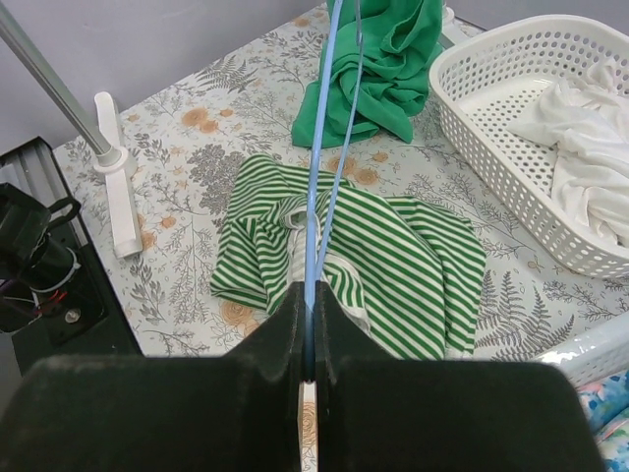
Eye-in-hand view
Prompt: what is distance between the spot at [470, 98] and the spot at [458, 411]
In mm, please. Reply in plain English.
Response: Straight-line distance, the spot at [470, 98] to the spot at [458, 411]: 603 mm.

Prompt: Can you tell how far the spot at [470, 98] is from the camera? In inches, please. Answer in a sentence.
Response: The range from the camera to the spot at [470, 98] is 21.7 in.

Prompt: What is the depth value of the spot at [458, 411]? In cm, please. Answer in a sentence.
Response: From where the picture was taken, the spot at [458, 411] is about 3.1 cm away.

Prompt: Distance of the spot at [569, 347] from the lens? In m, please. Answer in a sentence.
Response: Relative to the camera, the spot at [569, 347] sits at a depth of 0.272 m.

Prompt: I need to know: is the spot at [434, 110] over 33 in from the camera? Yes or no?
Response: No.

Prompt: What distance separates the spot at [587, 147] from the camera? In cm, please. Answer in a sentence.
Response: The spot at [587, 147] is at a depth of 42.2 cm.

